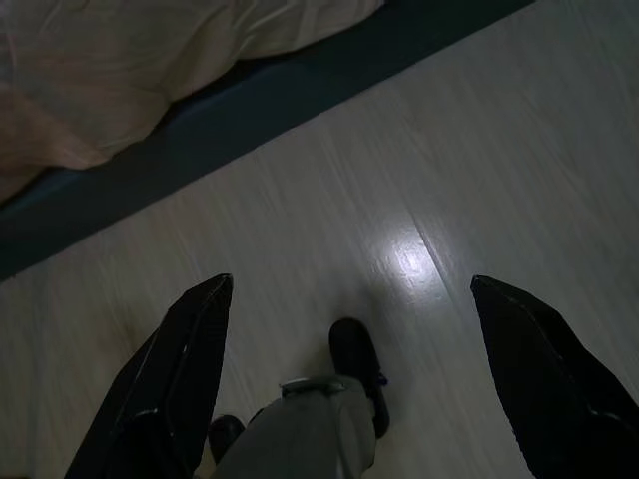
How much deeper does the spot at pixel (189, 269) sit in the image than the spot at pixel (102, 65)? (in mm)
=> 269
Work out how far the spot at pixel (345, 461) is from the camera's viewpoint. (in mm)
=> 239
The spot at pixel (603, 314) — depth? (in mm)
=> 589
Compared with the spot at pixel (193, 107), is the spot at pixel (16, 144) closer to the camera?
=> Yep
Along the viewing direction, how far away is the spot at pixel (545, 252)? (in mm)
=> 610
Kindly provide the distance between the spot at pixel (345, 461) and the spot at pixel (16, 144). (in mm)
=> 517
